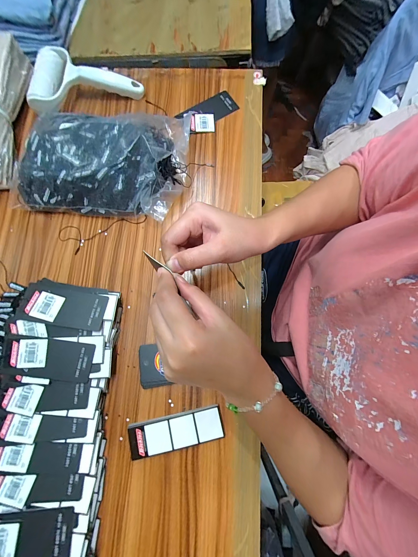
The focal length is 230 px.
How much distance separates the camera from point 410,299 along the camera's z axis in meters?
0.187

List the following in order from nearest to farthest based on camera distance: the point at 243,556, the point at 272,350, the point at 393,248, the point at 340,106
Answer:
1. the point at 393,248
2. the point at 243,556
3. the point at 272,350
4. the point at 340,106

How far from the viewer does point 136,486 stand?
285mm

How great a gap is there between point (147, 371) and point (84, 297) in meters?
0.134

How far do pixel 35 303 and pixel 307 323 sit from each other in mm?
374

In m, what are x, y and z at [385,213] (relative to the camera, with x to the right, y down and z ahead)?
(0.198, -0.073, 0.256)

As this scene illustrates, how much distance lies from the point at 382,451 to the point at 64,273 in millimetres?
430

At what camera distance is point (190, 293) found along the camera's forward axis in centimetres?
20.5

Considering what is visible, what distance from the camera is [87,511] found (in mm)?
263

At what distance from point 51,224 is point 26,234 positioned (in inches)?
1.68

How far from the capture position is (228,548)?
0.884 feet

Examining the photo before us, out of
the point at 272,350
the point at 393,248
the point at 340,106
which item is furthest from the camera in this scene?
the point at 340,106

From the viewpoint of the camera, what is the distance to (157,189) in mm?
336

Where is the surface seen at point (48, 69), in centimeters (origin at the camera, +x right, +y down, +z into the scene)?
(-28.0, -36.6, 40.0)

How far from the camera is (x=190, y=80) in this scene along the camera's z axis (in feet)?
1.411

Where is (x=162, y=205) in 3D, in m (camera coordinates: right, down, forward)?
(-0.071, -0.112, 0.349)

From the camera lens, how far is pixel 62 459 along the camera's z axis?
0.890 ft

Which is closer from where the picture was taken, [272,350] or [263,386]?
[263,386]

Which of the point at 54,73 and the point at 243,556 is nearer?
the point at 243,556

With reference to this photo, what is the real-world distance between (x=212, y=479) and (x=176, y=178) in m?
0.413

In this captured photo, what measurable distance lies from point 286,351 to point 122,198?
355mm

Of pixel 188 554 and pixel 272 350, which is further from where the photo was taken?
pixel 272 350

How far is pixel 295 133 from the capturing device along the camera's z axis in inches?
57.77
